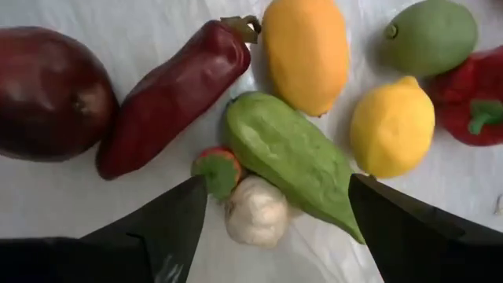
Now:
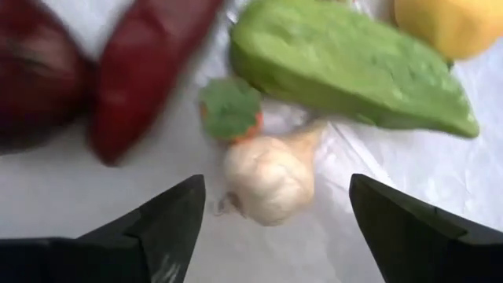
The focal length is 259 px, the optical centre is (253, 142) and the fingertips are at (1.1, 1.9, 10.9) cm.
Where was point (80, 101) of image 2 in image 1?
[102, 134]
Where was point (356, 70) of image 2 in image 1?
[299, 171]
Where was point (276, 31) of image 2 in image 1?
[256, 127]
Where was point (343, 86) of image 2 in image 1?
[286, 177]
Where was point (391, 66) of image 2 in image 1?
[323, 177]
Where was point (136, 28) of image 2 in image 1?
[157, 97]
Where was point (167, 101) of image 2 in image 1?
[166, 146]
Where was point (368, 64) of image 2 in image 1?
[309, 171]
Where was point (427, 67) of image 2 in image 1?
[347, 188]
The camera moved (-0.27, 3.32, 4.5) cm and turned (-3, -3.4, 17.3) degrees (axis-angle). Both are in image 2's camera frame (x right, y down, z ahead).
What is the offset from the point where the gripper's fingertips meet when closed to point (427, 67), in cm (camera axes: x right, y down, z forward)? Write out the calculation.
Same point in image 1: (347, 188)
Lens distortion: small
Corrected for the turn = (347, 188) rotated by (3, 3.4, -17.3) degrees = (372, 142)
Parallax in y = 142 - 67 = 75 px
Pixels from centre = 142 - 142 = 0 px
Depth = (focal length · move down - pixels from centre · move ahead) / parallax = (259 · 3.32 - 0 · 4.5) / 75 = (859.88 - 0) / 75 = 859.88 / 75 = 11.5 cm
Right of the camera ≈ 7.9 cm
Down from the camera ≈ -3.4 cm
Offset = (right, down, depth) - fingertips = (7.9, -3.4, 11.5) - (1.1, 1.9, 10.9) = (6.8, -5.3, 0.6) cm
Would closing now pinch that exact spot? no
